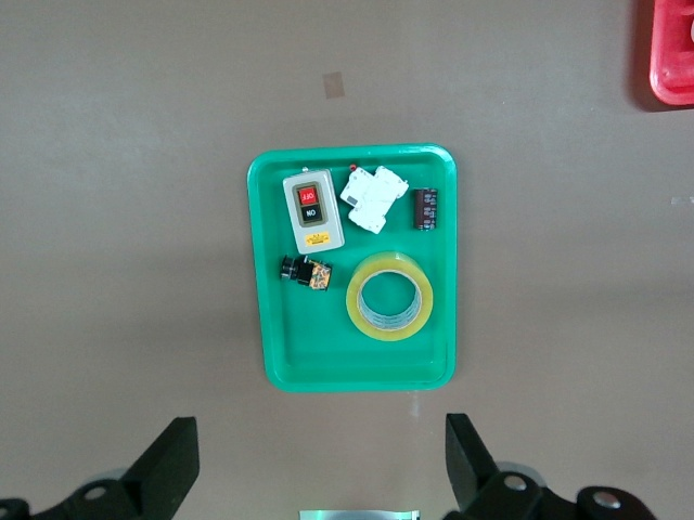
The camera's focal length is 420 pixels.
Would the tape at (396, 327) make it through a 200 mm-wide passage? Yes.
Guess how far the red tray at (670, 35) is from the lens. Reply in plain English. The red tray at (670, 35) lies at roughly 492 mm from the camera.
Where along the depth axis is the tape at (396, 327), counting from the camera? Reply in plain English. Seen from the camera, the tape at (396, 327) lies at a depth of 552 mm.
